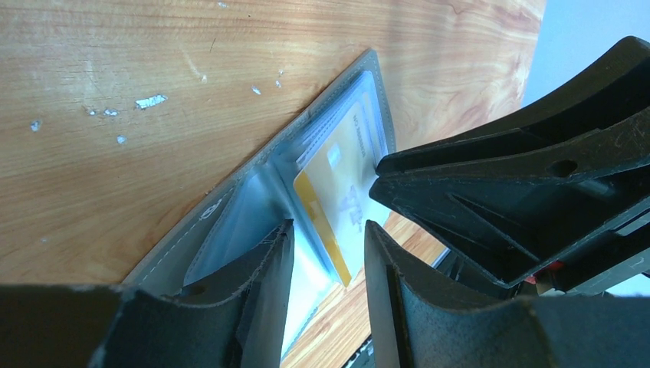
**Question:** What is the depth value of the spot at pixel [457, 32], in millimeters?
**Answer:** 251 millimeters.

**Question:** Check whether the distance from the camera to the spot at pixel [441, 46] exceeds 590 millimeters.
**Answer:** Nope.

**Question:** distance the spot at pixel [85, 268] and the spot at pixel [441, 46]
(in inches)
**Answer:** 10 inches.

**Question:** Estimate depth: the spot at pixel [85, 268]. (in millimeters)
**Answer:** 92 millimeters.

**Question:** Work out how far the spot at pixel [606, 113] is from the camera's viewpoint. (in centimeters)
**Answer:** 14 centimeters.

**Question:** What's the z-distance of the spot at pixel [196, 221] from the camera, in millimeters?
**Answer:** 114 millimeters.

